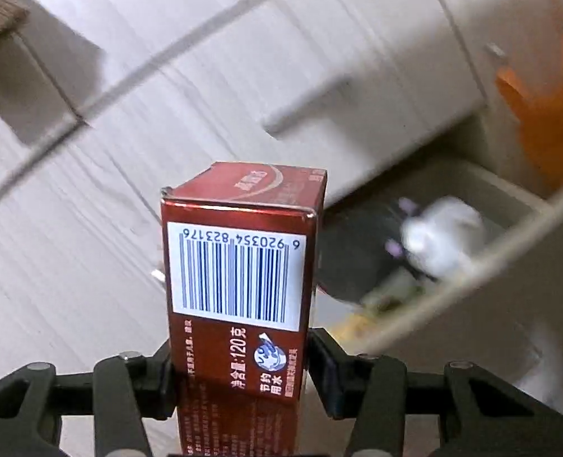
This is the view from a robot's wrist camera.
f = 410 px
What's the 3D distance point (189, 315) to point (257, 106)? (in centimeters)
28.9 centimeters
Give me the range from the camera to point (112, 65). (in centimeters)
31.5 centimeters
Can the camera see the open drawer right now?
yes
